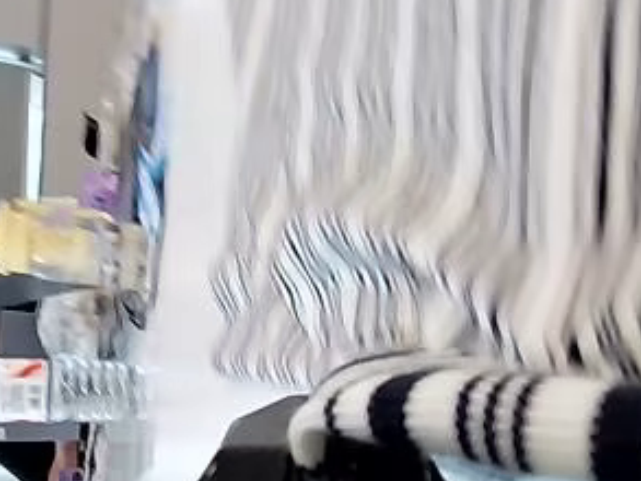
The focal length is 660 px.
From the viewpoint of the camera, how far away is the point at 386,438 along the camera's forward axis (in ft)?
0.240

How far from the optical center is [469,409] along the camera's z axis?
74 mm

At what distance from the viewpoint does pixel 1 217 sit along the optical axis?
770 mm

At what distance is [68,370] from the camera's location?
0.718 metres

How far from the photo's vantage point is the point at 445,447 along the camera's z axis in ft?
0.239

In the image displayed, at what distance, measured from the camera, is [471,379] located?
0.256 ft
